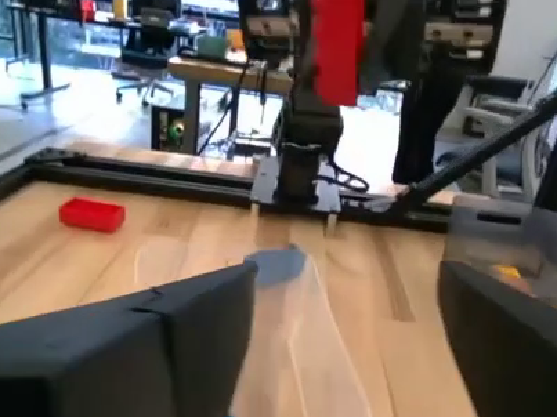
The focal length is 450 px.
Out of point (109, 260) and the red block at pixel (335, 28), which one is the farther away?
point (109, 260)
Between point (239, 239) and the red block at pixel (335, 28), what's the distance?
roughly 35.3 centimetres
distance camera point (8, 20)
roughly 407.0 centimetres
Depth reading at point (97, 31)?
roughly 402.2 centimetres
How far from the camera would you say point (278, 29) is?
roughly 33.8 centimetres
I'd like the distance from the camera to point (191, 345).
roughly 7.0 centimetres
